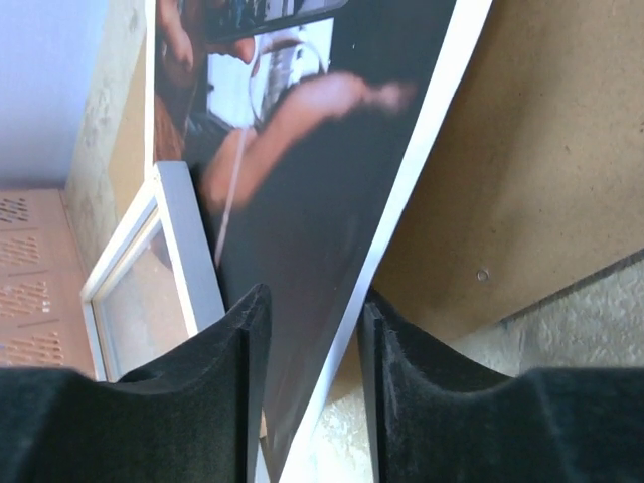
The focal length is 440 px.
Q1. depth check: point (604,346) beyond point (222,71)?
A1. No

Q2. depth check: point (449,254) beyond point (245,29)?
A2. No

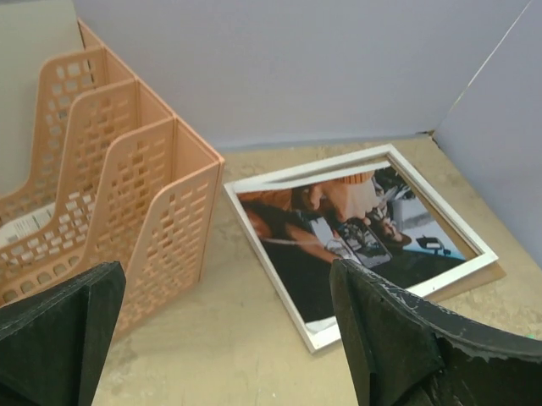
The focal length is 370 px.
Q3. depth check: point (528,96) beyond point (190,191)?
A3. Yes

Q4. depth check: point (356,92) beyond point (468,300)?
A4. Yes

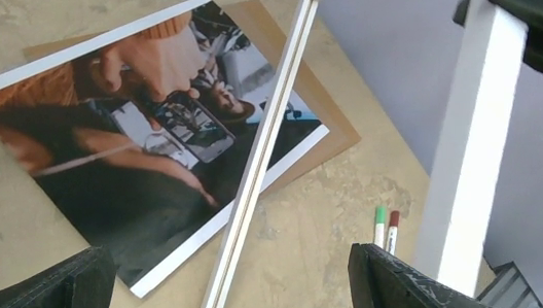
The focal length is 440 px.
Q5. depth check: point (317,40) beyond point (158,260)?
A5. Yes

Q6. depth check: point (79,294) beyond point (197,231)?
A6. No

